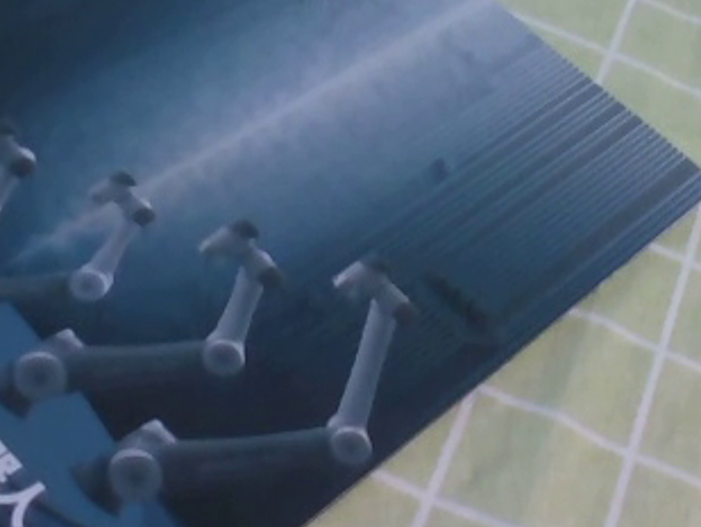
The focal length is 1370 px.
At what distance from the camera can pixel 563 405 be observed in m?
0.39

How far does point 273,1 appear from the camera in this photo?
0.46 meters

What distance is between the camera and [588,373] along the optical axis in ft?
1.30

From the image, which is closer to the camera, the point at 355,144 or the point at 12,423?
the point at 12,423

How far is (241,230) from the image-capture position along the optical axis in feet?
1.30

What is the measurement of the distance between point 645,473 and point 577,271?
0.07 meters

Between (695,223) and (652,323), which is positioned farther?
(695,223)

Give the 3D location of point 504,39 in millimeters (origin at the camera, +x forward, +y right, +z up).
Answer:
(477, 54, 78)

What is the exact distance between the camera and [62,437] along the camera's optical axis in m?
0.35

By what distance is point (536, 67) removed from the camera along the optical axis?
471 millimetres

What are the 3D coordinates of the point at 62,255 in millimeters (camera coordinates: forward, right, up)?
(379, -78, 2)

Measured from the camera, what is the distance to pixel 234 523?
34.1 centimetres

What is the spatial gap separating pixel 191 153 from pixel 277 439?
3.87 inches

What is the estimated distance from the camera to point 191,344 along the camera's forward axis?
1.213 ft

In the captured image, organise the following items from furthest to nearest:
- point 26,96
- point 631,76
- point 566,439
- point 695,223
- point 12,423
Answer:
point 631,76 → point 695,223 → point 26,96 → point 566,439 → point 12,423

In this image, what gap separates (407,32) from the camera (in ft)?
1.53

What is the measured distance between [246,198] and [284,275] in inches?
1.14

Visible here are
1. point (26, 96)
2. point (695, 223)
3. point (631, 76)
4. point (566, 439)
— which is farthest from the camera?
point (631, 76)

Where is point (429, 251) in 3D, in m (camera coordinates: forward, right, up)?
(0.409, 0.024, 0.004)

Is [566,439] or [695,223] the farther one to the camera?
[695,223]

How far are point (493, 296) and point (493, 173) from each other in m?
0.05

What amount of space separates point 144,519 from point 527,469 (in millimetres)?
103

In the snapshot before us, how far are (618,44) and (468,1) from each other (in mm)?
58
